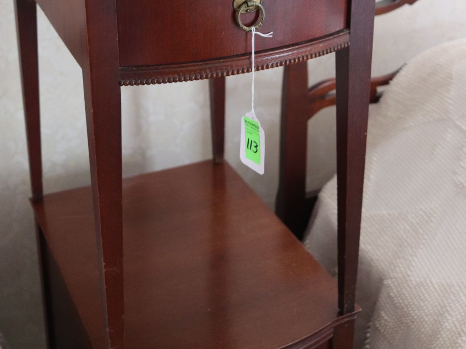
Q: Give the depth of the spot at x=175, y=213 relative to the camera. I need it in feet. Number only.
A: 5.5
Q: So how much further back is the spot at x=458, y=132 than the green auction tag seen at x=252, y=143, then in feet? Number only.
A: 1.1
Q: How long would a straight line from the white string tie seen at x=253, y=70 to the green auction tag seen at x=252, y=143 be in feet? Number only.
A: 0.4
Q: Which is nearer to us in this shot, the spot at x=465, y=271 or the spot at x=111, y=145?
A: spot at x=111, y=145
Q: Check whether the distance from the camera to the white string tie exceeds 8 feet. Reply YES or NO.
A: NO.
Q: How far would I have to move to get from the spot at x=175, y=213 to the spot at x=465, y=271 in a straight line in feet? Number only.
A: 1.4
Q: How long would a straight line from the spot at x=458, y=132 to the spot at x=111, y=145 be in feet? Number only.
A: 2.1
